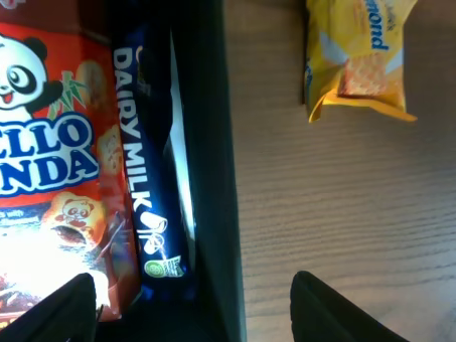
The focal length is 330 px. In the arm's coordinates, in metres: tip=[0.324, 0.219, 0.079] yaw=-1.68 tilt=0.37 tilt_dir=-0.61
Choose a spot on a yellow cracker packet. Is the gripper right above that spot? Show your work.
Yellow cracker packet: pixel (354, 44)
Where the gripper would land: (166, 240)
Gap right in the picture ~ 0.093 m
Gap up in the picture ~ 0.095 m
Picture right, in the arm's axes = (cos(yaw), sin(yaw)) = (cos(-1.68), sin(-1.68)) = (-0.109, -0.994)
Picture up, in the arm's axes = (-sin(yaw), cos(yaw)) = (0.994, -0.109)
Move = gap right * picture right + gap up * picture up = 0.093 * (-0.109, -0.994) + 0.095 * (0.994, -0.109) = (0.084, -0.103) m
Target = tip + move = (0.324, 0.219) + (0.084, -0.103) = (0.408, 0.116) m
Length of the move = sqrt(0.084**2 + (-0.103)**2) = 0.133 m
Lined up (within 0.02 m)? 0.133 >= 0.02, so no
